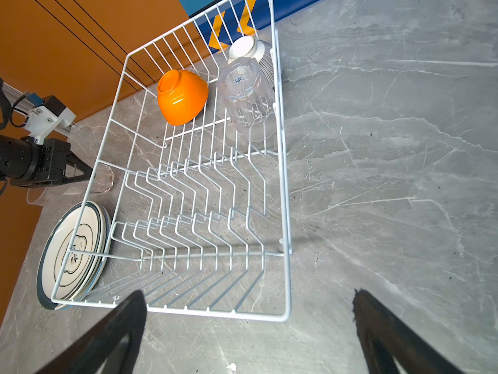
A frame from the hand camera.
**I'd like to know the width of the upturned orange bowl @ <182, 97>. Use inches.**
The upturned orange bowl @ <182, 97>: about 3.9 in.

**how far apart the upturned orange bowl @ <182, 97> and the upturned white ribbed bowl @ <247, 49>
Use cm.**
The distance is about 15.1 cm.

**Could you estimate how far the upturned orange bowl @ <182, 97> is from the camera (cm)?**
It's 40.7 cm away.

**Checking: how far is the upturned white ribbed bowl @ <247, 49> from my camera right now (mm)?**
Looks like 344 mm.

